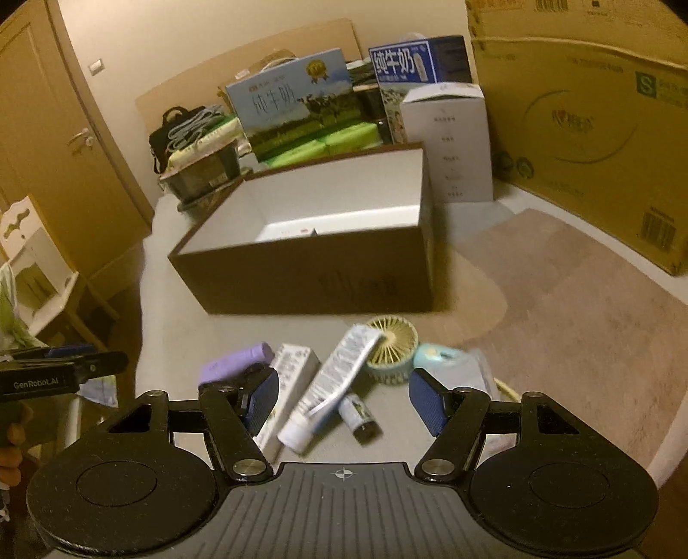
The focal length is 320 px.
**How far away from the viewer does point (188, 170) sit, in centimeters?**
around 63.3 cm

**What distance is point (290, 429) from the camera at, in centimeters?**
around 27.6 cm

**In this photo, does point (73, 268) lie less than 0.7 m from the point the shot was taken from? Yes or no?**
no

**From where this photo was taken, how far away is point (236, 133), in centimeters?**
around 111.5 cm

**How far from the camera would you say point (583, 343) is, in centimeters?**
around 26.7 cm

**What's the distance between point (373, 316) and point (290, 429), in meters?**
around 0.169 m

